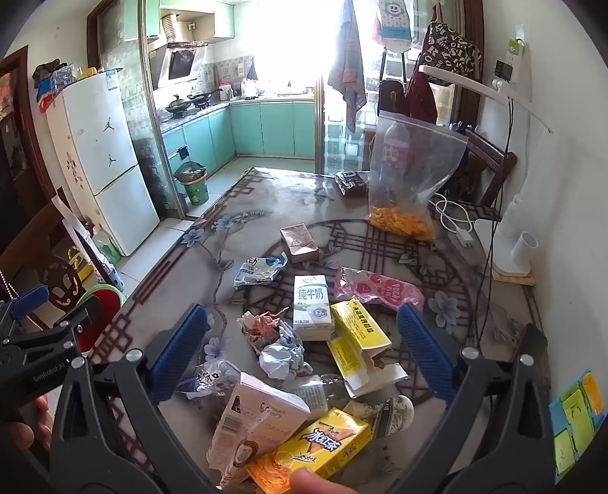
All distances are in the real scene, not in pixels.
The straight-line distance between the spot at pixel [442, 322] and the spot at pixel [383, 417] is 8.2 inches.
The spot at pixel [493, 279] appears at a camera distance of 15.4 inches.
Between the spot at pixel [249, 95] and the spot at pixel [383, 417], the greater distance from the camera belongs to the spot at pixel [249, 95].
